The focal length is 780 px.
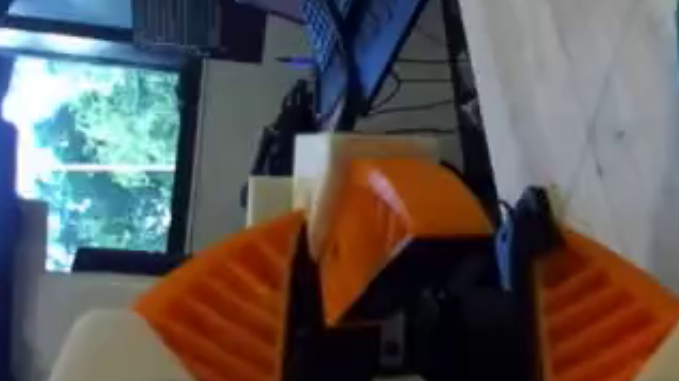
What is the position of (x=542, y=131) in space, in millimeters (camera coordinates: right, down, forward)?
(137, -40, 518)

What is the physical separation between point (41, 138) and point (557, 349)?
136.12 inches

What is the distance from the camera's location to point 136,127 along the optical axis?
3410 millimetres

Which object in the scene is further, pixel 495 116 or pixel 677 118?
pixel 495 116

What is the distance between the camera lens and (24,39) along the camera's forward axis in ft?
10.86

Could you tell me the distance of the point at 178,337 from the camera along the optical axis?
13.1cm

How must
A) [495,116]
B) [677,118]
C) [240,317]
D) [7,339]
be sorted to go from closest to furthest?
[240,317] → [7,339] → [677,118] → [495,116]

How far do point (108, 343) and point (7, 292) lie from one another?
0.680 feet

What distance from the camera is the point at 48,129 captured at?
131.87 inches

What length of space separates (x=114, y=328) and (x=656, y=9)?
349mm

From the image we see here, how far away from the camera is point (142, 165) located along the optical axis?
11.104ft

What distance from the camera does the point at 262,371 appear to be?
12.3 cm

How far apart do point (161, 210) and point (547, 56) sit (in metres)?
2.98

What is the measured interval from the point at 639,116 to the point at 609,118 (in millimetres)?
31

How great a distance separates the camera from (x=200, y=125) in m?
3.01

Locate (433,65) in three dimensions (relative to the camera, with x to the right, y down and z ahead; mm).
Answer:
(338, -448, 2782)

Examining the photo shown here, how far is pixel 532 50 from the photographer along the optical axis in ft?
1.79

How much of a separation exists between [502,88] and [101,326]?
504mm

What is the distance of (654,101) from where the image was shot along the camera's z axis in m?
0.39

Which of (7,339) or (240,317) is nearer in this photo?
(240,317)

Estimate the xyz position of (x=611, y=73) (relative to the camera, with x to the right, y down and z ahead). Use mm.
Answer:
(153, -66, 433)

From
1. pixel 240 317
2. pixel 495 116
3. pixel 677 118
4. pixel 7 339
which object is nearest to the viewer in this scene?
pixel 240 317

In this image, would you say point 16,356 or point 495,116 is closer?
point 16,356
